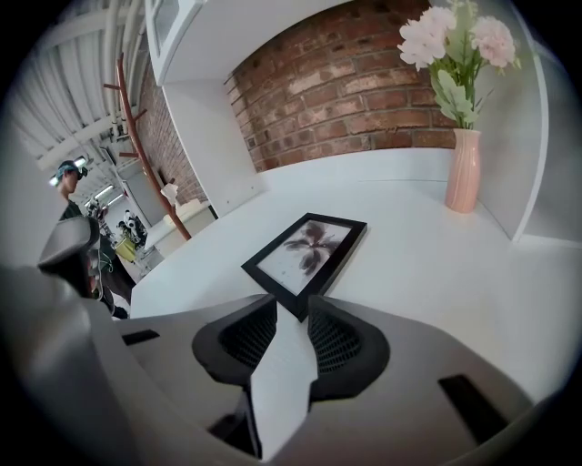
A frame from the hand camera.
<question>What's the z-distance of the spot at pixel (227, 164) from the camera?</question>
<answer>0.458 metres.</answer>
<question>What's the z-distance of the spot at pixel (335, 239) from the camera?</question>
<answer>0.198 metres.</answer>
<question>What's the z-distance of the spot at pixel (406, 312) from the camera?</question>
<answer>0.093 metres.</answer>
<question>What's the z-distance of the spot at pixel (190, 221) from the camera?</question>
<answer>0.839 metres.</answer>
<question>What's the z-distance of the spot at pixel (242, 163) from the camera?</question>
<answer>0.508 metres.</answer>
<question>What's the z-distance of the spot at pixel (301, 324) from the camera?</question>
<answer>0.120 metres.</answer>
